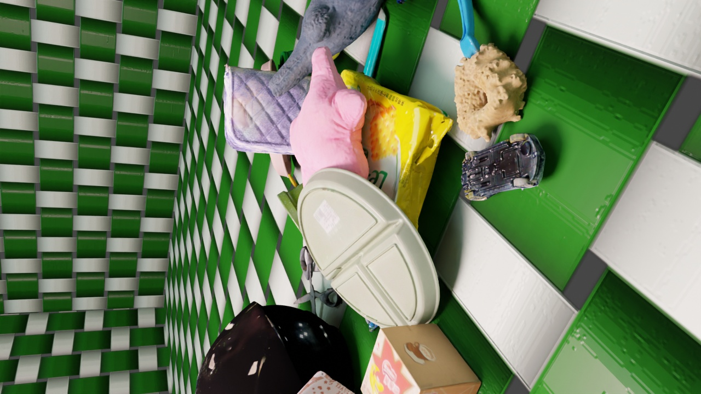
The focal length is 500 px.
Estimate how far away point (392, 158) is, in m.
0.62
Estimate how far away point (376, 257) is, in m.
0.60
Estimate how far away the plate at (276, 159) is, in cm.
97.8
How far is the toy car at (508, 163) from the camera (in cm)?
47.5
